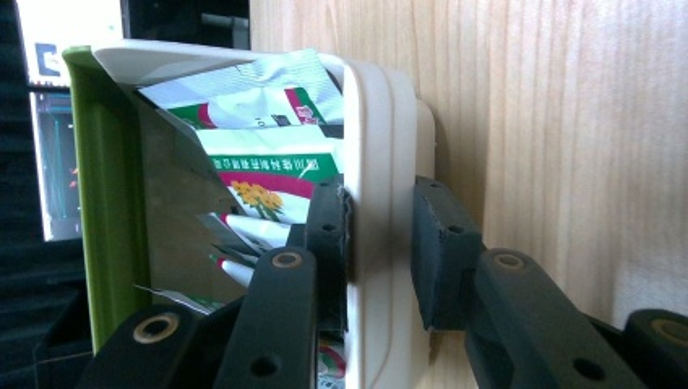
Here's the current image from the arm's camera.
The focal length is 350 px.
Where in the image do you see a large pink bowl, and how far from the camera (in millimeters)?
Not found

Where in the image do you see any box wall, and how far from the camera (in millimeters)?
377,162, 84 millimetres

